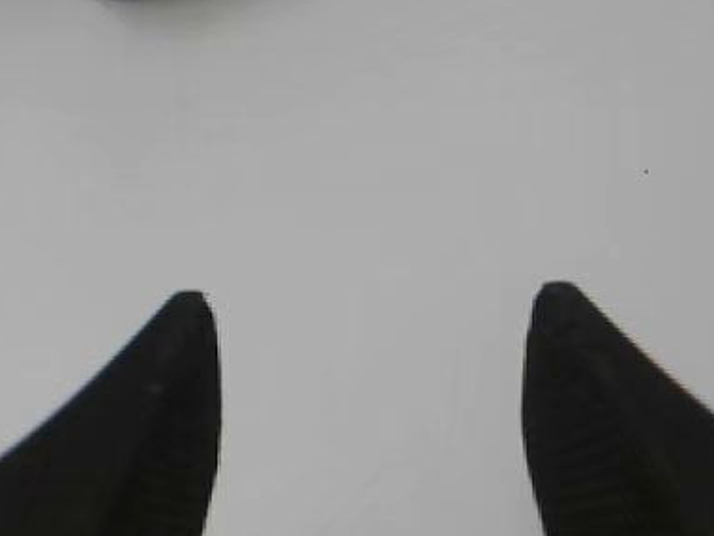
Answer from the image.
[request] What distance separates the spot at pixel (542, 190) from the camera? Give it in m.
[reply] approximately 0.406 meters
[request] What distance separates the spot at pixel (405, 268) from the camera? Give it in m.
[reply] approximately 0.391 meters
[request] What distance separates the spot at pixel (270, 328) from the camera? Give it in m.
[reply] approximately 0.381 meters
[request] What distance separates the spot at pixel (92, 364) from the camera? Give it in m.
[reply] approximately 0.379 meters
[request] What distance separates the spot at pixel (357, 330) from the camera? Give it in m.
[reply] approximately 0.378 meters
